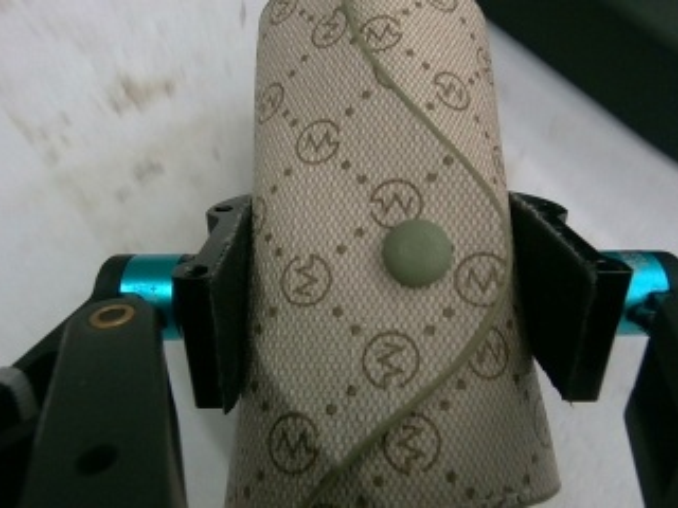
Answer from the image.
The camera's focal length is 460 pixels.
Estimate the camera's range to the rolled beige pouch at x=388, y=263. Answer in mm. 81 millimetres
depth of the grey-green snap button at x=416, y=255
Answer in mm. 79 millimetres
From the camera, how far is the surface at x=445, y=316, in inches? 3.1 inches
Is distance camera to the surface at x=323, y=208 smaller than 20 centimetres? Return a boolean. true
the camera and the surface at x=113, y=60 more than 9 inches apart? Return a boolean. false
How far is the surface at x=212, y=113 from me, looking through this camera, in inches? 5.8 inches
